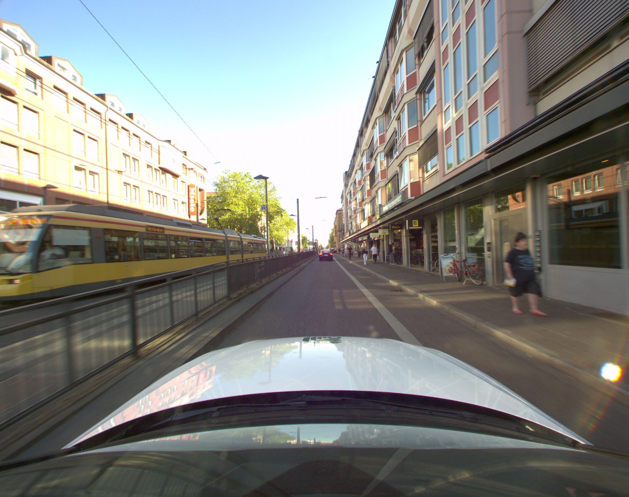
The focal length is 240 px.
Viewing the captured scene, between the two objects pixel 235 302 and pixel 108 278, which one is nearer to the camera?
pixel 235 302

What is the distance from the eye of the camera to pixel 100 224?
8579mm

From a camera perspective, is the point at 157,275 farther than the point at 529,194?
Yes

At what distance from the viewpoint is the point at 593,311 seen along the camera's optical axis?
4584 mm

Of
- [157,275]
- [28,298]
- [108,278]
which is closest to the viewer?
[28,298]

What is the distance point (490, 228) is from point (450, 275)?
257 cm

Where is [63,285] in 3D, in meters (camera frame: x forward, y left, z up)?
(7.44, 8.07, -1.21)

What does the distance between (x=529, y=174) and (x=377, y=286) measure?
229 inches

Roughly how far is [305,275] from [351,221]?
33171 mm

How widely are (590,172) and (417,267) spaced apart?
10.9 metres

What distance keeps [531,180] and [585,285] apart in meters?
2.63

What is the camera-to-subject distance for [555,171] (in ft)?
17.6

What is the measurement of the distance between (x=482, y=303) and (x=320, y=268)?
51.5 ft

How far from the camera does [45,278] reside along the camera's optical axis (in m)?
7.04

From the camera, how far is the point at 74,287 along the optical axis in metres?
7.68

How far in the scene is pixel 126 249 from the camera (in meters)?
12.3

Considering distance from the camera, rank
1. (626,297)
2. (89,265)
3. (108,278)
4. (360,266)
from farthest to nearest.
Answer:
(360,266) > (108,278) > (89,265) > (626,297)

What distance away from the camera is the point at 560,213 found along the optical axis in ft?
18.8

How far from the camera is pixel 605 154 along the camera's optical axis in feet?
14.4

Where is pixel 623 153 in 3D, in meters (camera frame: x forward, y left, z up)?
(4.20, -5.43, 1.64)

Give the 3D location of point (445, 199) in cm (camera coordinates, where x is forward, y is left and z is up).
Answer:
(840, -453, 168)

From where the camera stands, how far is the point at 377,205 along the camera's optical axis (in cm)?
2195
